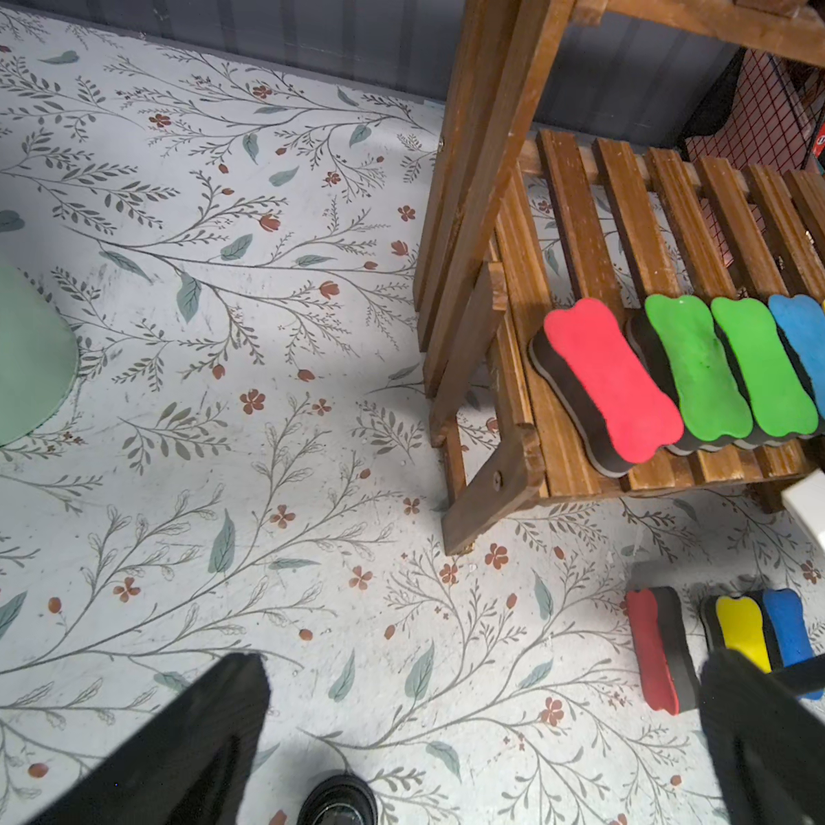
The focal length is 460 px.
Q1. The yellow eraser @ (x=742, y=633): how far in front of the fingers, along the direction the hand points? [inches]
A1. I'd say 6.5 in.

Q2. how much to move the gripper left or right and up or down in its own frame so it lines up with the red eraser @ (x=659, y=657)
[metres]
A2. To line the gripper up with the red eraser @ (x=659, y=657) in its own frame, it should move 0.118 m to the right and 0.177 m down.

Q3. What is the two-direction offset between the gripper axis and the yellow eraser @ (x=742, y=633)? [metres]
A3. Go 0.190 m to the right and 0.192 m down.

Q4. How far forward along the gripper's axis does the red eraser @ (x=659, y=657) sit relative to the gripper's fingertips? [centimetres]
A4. 13.5 cm or so.

